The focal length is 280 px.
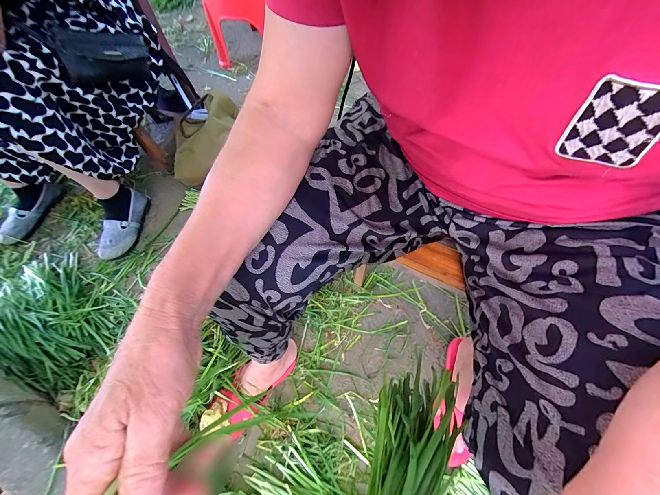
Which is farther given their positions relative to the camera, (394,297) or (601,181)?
(394,297)

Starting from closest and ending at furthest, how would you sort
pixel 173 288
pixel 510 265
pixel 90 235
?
pixel 173 288
pixel 510 265
pixel 90 235

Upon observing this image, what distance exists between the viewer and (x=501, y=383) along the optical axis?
9.92 inches

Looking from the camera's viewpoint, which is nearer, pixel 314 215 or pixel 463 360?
pixel 314 215

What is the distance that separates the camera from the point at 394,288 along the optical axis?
726mm

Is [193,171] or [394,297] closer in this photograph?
[394,297]

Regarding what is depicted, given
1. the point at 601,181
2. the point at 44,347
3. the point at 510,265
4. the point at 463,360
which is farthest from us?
the point at 44,347

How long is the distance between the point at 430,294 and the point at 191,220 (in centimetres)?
62.5

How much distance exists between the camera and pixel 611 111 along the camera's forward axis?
0.525 feet

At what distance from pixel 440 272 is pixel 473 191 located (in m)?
0.163

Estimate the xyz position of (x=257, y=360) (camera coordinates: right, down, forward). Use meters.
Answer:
(-0.133, 0.208, 0.513)

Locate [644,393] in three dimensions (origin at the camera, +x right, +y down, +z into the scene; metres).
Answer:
(0.190, 0.089, 0.170)

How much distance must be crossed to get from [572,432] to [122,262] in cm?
98.4

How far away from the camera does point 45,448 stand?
1.622 ft

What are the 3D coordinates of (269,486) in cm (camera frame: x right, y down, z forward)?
(-11.5, 45.2, 53.0)

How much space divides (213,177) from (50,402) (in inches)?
28.31

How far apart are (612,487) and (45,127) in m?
0.937

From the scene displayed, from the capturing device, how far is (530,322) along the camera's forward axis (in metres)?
0.254

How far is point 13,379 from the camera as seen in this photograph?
1.932 feet

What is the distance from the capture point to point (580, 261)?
25.4 cm

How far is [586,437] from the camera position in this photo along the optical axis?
0.614 ft

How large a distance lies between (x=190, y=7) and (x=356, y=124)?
1570 millimetres

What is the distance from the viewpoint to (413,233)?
368 millimetres
